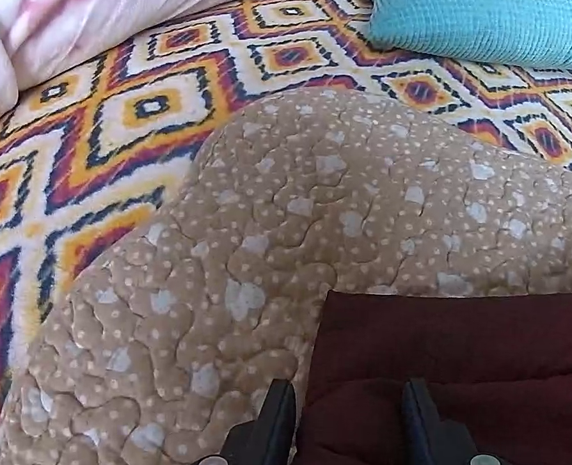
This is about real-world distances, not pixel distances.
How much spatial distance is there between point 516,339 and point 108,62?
39.9 centimetres

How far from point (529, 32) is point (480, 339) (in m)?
0.331

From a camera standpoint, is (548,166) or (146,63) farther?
(146,63)

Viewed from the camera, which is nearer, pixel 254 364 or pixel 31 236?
pixel 254 364

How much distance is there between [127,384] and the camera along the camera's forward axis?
13.8 centimetres

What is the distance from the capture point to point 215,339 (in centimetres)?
15.2

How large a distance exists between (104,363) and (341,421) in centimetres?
9.7

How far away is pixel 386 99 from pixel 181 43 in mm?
219

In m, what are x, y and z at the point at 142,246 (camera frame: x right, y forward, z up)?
(-0.070, 0.183, -0.005)

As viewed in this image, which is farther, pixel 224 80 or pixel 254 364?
pixel 224 80

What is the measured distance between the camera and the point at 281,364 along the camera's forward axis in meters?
0.146

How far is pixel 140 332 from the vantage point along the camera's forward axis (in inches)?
6.01

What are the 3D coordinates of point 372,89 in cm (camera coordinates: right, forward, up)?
(6.7, 30.7, 12.0)

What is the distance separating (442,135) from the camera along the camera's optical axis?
0.252 metres

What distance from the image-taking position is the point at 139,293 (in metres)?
0.164

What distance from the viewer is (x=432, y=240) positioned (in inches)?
7.46

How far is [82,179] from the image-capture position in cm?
22.6

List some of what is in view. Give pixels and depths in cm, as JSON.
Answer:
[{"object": "teal pillow", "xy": [513, 3], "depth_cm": 28.9}, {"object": "beige quilted bedspread", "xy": [321, 220], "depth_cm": 19.4}]
